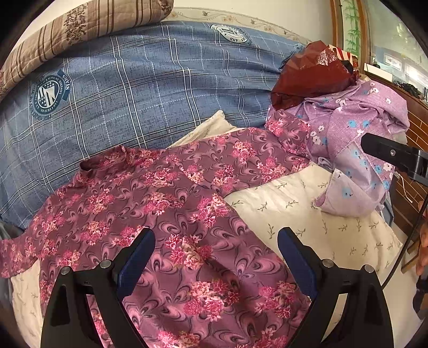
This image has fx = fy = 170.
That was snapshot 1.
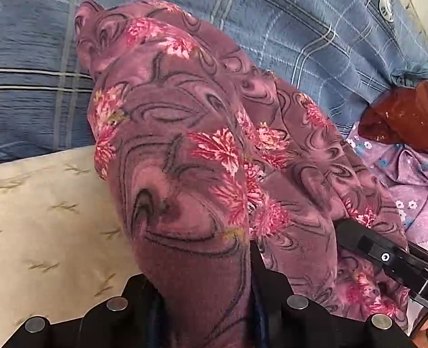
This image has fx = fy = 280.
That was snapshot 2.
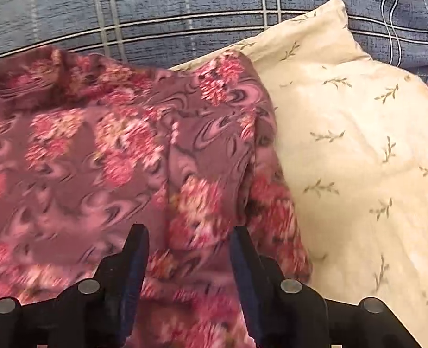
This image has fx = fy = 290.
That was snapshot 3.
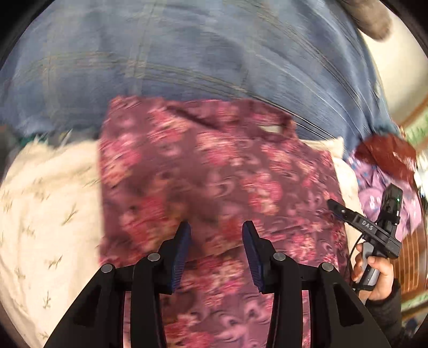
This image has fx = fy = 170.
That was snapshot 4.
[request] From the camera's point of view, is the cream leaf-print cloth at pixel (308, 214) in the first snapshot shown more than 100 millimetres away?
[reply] yes
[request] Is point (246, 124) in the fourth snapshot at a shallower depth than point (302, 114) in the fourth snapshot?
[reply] yes
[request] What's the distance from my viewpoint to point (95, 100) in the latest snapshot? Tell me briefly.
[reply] Maybe 137 millimetres.
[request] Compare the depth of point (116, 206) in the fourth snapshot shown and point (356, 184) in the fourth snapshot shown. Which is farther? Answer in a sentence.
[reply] Point (356, 184) in the fourth snapshot shown is deeper.
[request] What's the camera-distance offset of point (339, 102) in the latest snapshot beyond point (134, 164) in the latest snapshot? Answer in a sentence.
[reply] It's 110 millimetres deeper.
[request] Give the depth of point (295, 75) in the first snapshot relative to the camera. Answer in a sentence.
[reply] It's 436 millimetres away.
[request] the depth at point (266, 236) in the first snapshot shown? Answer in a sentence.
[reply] The depth is 262 millimetres.
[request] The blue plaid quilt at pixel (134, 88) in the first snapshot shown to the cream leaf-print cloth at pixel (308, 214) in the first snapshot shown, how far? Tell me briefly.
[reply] 521 millimetres
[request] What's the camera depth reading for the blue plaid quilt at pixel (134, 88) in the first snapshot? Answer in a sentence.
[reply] That's 370 millimetres.
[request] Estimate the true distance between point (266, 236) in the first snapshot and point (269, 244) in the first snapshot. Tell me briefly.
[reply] About 16 millimetres, straight-line.
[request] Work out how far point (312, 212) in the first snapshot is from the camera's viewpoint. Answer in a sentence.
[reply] It's about 285 millimetres away.
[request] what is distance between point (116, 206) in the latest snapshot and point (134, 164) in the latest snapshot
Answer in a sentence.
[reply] That's roughly 42 millimetres.
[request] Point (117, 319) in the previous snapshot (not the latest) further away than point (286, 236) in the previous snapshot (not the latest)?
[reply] no
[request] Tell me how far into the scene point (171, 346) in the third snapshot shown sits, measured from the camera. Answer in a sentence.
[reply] It's roughly 133 millimetres from the lens.
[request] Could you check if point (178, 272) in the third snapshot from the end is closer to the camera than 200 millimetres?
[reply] yes
